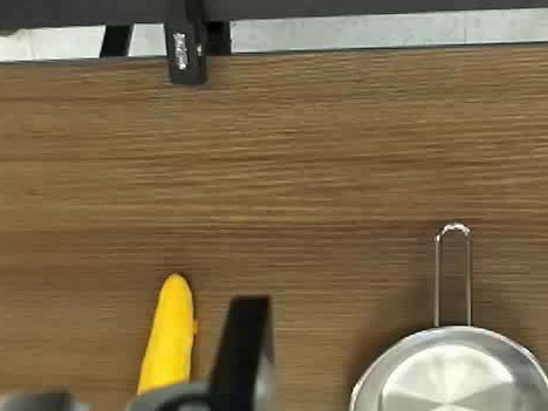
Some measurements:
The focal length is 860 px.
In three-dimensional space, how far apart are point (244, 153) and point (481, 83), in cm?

15.0 cm

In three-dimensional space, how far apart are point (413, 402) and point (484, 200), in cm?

14.6 cm

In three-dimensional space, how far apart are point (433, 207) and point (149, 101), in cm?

18.6 cm

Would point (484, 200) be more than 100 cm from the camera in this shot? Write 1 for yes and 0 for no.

0

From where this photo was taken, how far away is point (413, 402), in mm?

566 mm

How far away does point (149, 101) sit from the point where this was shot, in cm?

53.1 cm

